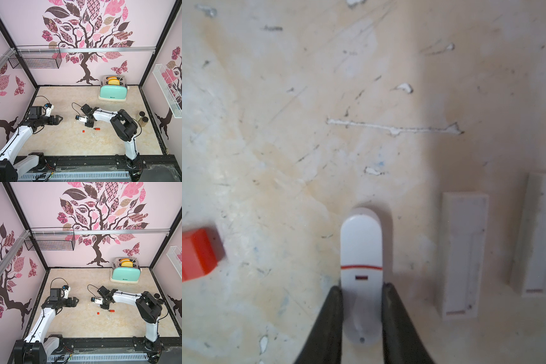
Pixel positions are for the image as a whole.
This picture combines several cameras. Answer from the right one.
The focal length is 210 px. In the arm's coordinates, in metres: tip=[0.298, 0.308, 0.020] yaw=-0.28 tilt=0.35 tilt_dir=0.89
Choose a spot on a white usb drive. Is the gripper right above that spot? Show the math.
White usb drive: at (362, 248)
Spot straight below the gripper: (362, 296)
Offset right in the image ≈ -0.002 m
Offset up in the image ≈ 0.023 m
Image right, in the arm's axes = (cos(yaw), sin(yaw)) = (cos(-0.28), sin(-0.28)) = (0.961, -0.276)
Image up, in the arm's axes = (-sin(yaw), cos(yaw)) = (0.276, 0.961)
Move = offset right × image right + offset up × image up = -0.002 × (0.961, -0.276) + 0.023 × (0.276, 0.961) = (0.004, 0.023) m
New position = tip + move = (0.298, 0.308) + (0.004, 0.023) = (0.302, 0.331) m
Length of the move = √(0.004² + 0.023²) = 0.023 m
Lined up (within 0.02 m)? 0.023 ≥ 0.02, so no
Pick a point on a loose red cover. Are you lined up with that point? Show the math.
Loose red cover: at (187, 255)
Spot straight below the gripper: (362, 296)
Offset right in the image ≈ -0.068 m
Offset up in the image ≈ 0.022 m
Image right, in the arm's axes = (cos(yaw), sin(yaw)) = (cos(-0.28), sin(-0.28)) = (0.961, -0.276)
Image up, in the arm's axes = (-sin(yaw), cos(yaw)) = (0.276, 0.961)
Move = offset right × image right + offset up × image up = -0.068 × (0.961, -0.276) + 0.022 × (0.276, 0.961) = (-0.059, 0.040) m
New position = tip + move = (0.298, 0.308) + (-0.059, 0.040) = (0.239, 0.348) m
Length of the move = √((-0.059)² + 0.040²) = 0.071 m
Lined up (within 0.02 m)? 0.071 ≥ 0.02, so no
